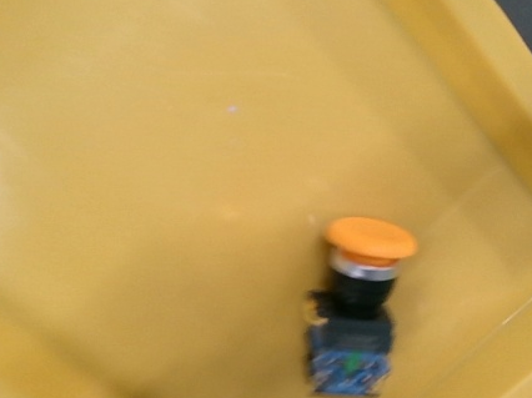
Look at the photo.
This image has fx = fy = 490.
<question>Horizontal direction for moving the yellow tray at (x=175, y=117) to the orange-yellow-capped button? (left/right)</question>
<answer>right</answer>
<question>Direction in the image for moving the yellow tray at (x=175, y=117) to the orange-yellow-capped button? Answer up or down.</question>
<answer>down</answer>
